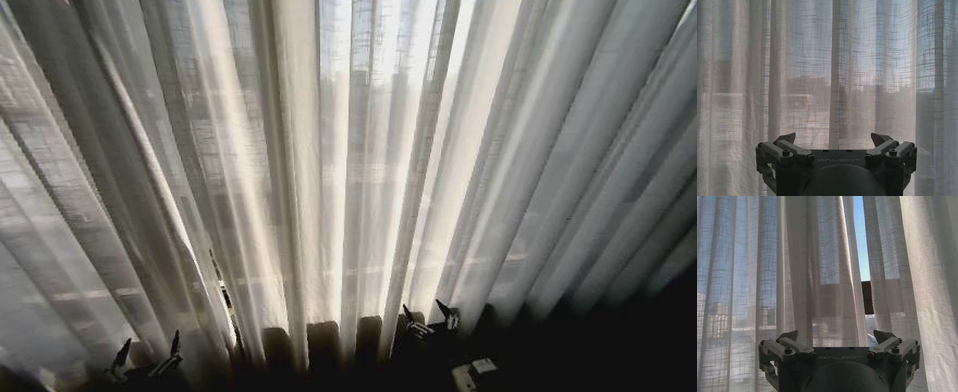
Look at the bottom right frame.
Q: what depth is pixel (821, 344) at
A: Approximately 54.0 cm.
